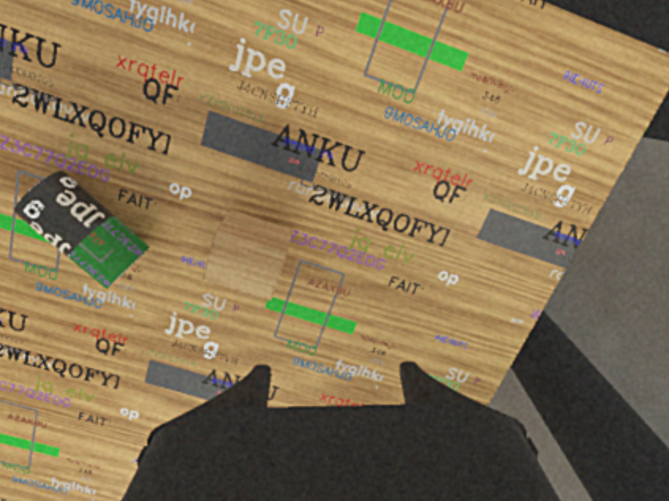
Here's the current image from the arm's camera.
What's the front-to-back distance from the block at (247, 255) to the point at (633, 161), relative to the camera? Say it as you would aloud. -> forty-nine centimetres
What's the front-to-back distance from the point at (478, 84) to the point at (358, 282), relative to the camera? Say it as you would aloud. -> four centimetres
What's the front-to-back distance from the battery at (81, 228) to the point at (576, 275), relative to the camera? Say it as you would aloud. -> fifty-four centimetres
What's the front-to-back distance from the point at (16, 64) to the point at (106, 343), relative to the camera? Say it as you would aloud. -> six centimetres
